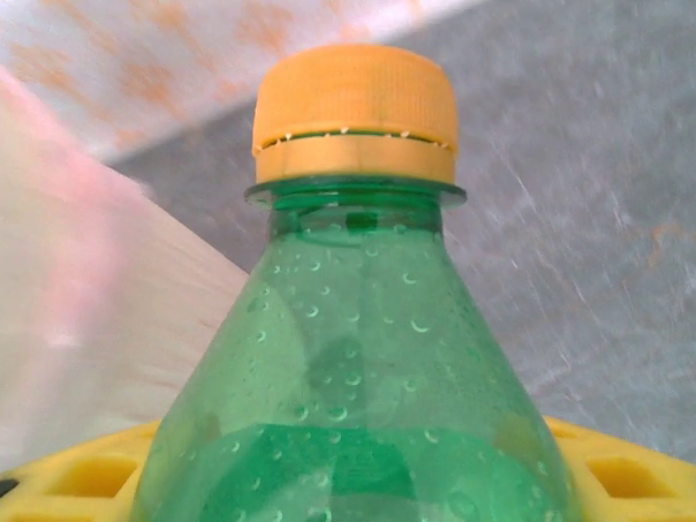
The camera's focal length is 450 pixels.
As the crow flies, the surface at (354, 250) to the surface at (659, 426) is 25.7 centimetres.
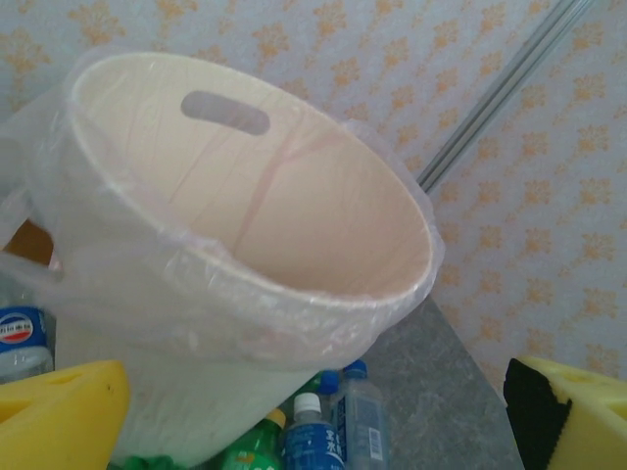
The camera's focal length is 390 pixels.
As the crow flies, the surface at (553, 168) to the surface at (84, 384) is 81.7 centimetres.
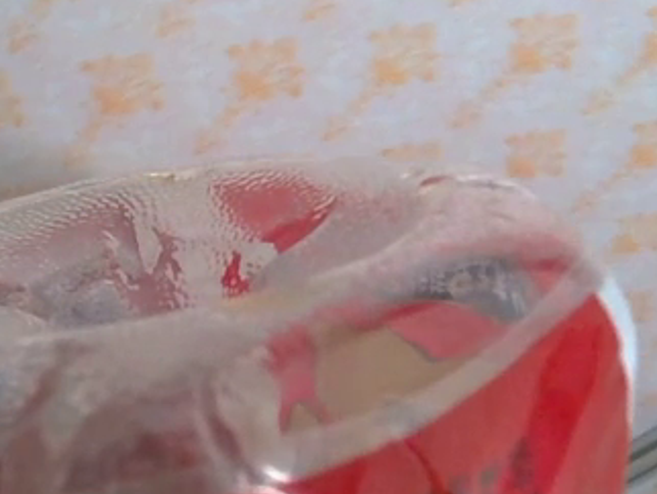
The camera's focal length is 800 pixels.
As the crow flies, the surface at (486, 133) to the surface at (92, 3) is 29.4 centimetres.
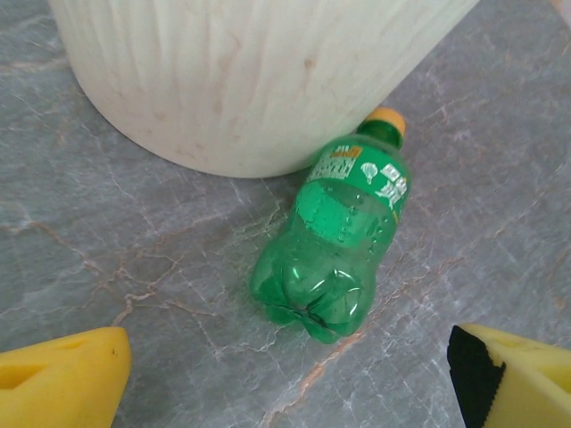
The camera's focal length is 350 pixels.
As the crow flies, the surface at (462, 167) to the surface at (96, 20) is 29.4 centimetres.
